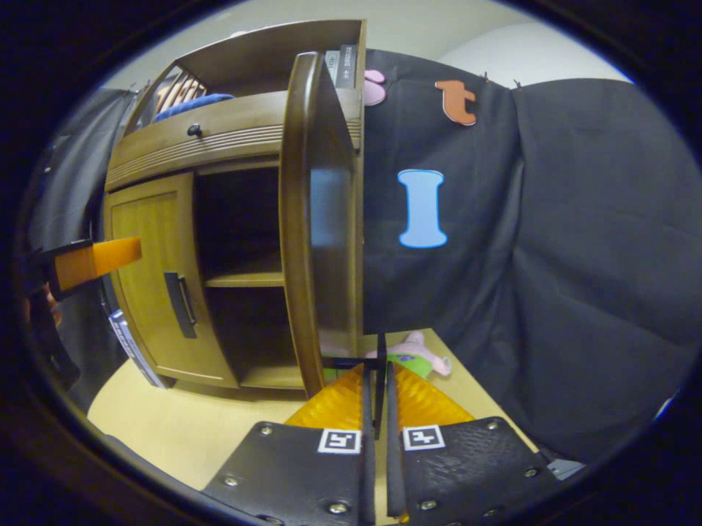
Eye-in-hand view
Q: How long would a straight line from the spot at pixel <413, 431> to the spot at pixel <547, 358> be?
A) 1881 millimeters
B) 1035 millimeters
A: B
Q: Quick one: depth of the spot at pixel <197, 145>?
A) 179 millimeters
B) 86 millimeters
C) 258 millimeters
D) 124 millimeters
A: C
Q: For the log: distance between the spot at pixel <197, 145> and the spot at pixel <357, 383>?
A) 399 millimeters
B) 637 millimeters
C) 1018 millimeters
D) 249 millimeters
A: A
